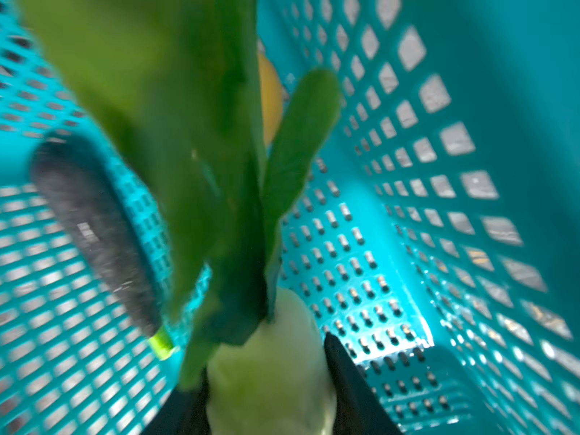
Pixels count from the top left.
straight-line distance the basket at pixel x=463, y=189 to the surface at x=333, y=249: 0.10 meters
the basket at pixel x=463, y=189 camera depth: 0.06 meters
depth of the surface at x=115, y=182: 0.18 meters
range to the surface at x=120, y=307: 0.18 meters
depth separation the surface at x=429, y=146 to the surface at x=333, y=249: 0.09 meters
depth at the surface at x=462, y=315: 0.11 meters
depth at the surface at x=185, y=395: 0.06 meters
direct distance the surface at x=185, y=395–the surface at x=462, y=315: 0.11 meters
